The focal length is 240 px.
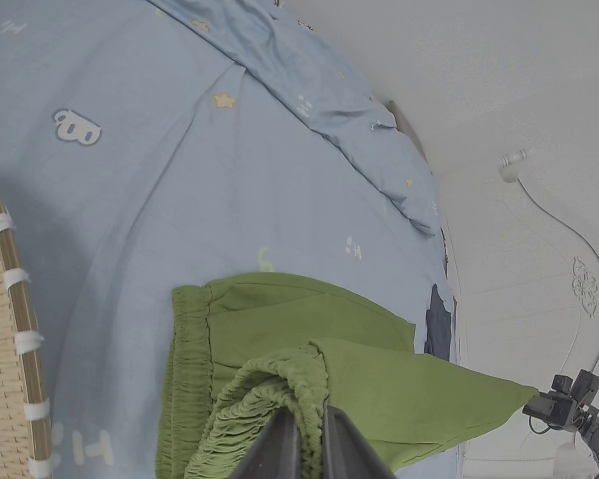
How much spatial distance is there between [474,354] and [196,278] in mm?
1012

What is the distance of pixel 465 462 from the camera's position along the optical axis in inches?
20.23

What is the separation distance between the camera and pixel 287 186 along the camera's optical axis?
0.339 m

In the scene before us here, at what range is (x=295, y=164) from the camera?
0.371m

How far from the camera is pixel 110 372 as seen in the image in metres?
0.126

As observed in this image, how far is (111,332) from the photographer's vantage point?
13.8cm

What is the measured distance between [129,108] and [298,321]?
0.944 feet

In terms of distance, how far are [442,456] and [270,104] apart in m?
0.983

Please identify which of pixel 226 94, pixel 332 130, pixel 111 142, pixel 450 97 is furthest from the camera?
pixel 450 97

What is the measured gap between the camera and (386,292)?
1.492 ft

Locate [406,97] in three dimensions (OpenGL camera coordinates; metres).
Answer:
(0.625, 0.881, -1.281)

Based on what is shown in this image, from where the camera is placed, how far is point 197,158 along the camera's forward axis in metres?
0.248

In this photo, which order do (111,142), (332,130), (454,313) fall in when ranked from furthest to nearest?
(454,313), (332,130), (111,142)

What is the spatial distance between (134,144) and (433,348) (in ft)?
2.362

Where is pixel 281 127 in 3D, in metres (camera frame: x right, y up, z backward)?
(-0.030, 0.184, -0.381)

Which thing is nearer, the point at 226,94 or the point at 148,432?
the point at 148,432

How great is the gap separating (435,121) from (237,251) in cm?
167.3

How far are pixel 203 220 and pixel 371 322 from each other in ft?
0.943

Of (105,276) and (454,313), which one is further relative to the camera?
(454,313)

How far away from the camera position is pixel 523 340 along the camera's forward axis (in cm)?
60.3

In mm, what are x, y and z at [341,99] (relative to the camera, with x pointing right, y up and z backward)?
(87, 304, -485)

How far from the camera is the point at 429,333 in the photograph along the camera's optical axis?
558 mm

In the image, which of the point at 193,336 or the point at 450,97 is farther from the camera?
the point at 450,97
